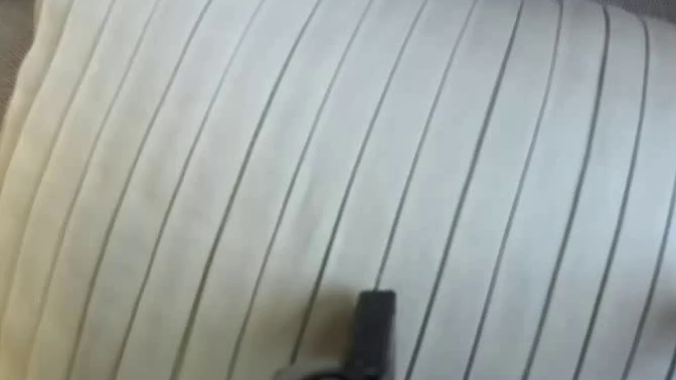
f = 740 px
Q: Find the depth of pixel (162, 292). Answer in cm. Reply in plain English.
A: I'd estimate 18.6 centimetres.
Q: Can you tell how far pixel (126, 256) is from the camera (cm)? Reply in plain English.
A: I'd say 19.0 centimetres.
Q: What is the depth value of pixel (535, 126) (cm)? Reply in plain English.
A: The camera is 17.7 centimetres from pixel (535, 126).
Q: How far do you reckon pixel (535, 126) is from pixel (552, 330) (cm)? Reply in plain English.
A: The distance is about 5.0 centimetres.
